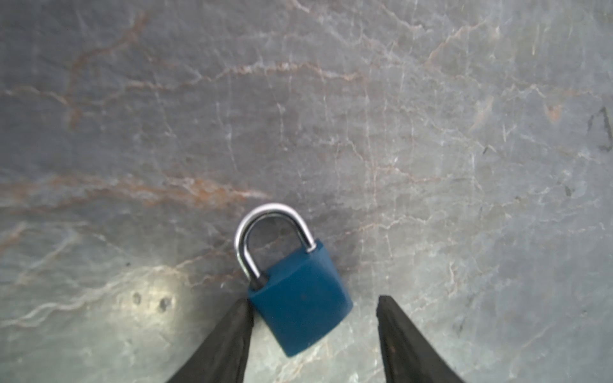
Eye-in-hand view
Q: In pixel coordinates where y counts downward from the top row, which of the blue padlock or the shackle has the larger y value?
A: The blue padlock.
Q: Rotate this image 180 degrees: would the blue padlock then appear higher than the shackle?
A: Yes.
